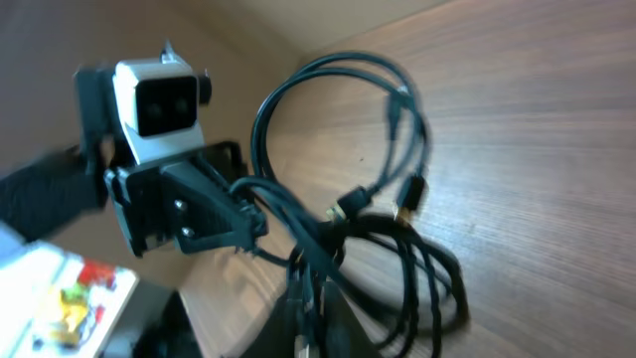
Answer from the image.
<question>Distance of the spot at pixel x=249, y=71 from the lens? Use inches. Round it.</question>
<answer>36</answer>
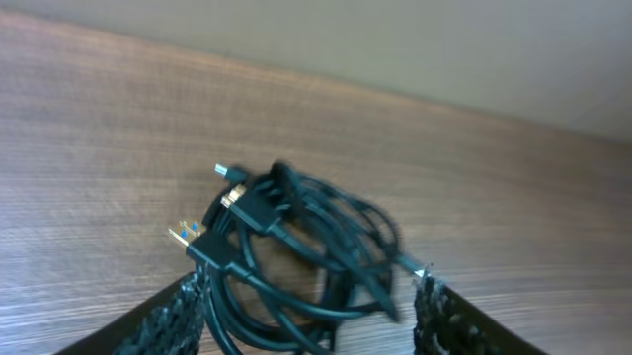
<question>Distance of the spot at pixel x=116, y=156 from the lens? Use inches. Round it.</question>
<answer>9</answer>
